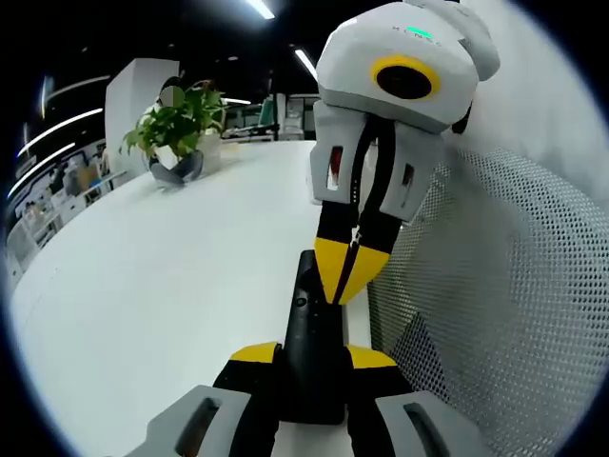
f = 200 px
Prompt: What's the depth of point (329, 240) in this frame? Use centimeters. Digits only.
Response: 12.3

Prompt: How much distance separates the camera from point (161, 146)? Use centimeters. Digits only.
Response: 44.3

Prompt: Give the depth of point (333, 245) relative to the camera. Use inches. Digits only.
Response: 4.9

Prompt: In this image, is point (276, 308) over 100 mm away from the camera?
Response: Yes.

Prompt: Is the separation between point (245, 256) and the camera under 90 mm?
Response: No.

